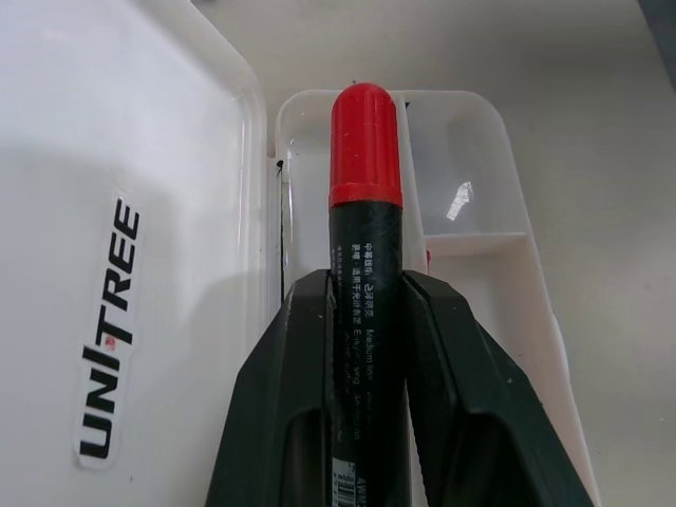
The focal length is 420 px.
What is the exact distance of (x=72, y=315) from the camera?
8.0 centimetres

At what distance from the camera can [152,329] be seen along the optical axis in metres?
0.094

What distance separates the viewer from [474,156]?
0.533 ft

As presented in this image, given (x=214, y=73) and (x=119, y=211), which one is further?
(x=214, y=73)

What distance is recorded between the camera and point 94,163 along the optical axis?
92 millimetres

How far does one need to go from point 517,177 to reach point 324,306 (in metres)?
0.113

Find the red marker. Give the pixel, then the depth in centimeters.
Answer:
(363, 212), 9.1 centimeters

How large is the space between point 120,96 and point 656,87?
213 millimetres

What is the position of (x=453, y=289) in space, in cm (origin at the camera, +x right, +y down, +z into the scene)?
(2.3, 0.7, 8.2)

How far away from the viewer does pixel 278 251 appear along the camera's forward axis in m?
0.138

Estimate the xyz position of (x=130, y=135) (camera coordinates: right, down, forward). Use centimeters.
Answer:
(-5.2, -3.0, 10.3)

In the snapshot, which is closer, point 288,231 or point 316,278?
point 316,278

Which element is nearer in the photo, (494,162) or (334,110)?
(334,110)

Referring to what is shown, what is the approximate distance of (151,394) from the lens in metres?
0.090

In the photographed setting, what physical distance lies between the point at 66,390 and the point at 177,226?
47 mm

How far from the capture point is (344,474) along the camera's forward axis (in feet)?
0.268

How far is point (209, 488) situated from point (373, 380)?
4.0cm

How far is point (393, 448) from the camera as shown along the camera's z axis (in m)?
0.084
